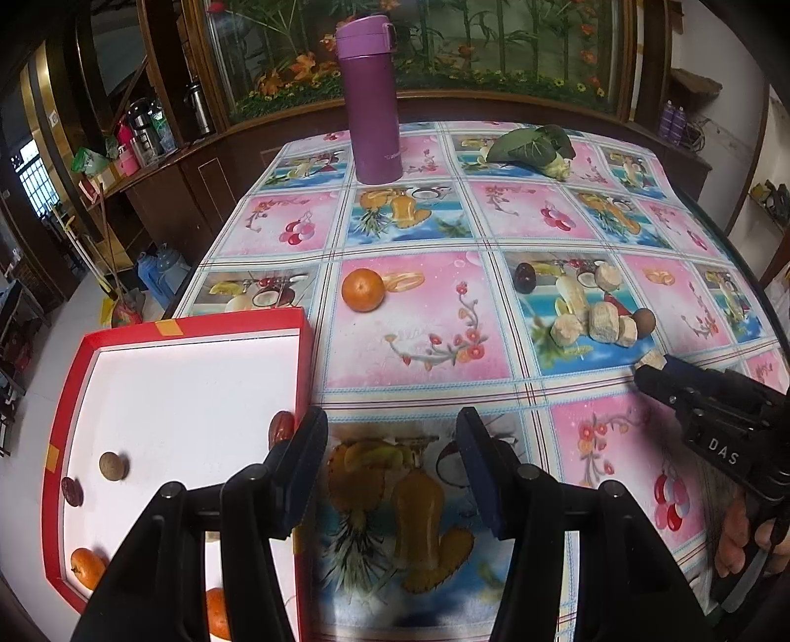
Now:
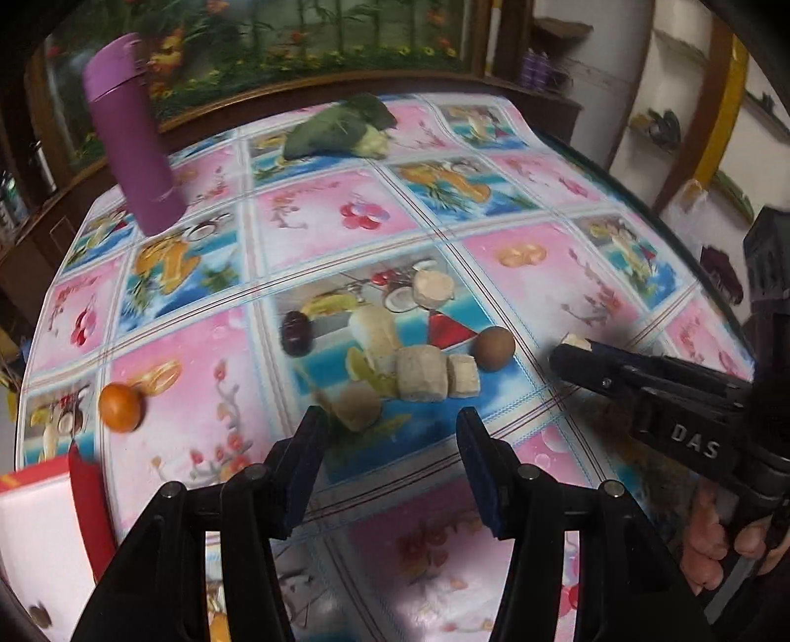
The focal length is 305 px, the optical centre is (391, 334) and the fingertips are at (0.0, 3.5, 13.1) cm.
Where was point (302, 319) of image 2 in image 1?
[532, 269]
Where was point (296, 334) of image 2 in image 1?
[529, 276]
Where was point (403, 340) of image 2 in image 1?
[589, 303]
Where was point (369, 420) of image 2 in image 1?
[572, 340]
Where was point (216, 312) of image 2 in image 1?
[455, 250]
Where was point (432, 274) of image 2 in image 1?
[610, 269]
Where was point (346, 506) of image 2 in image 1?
[550, 393]
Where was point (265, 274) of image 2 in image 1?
[493, 237]
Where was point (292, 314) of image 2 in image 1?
[525, 264]
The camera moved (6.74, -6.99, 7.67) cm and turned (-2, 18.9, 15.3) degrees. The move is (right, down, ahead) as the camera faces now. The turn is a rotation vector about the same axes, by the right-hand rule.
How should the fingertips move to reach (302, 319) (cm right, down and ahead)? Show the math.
In image 1: (532, 269)
Lens distortion: too large to triangulate
Depth by eye ≈ 16.6 cm
Right of the camera ≈ -5.0 cm
Down from the camera ≈ -0.8 cm
From the fingertips = (right, down, depth) - fingertips = (-5.0, -0.8, 16.6) - (0.0, 3.5, 13.1) = (-5.0, -4.3, 3.5) cm
Would closing now pinch that exact spot? no
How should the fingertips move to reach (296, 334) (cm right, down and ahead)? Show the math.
In image 1: (529, 276)
Lens distortion: too large to triangulate
Depth by eye ≈ 16.0 cm
Right of the camera ≈ -5.2 cm
Down from the camera ≈ 0.0 cm
From the fingertips = (right, down, depth) - fingertips = (-5.2, 0.0, 16.0) - (0.0, 3.5, 13.1) = (-5.2, -3.5, 2.9) cm
Would closing now pinch that exact spot? no
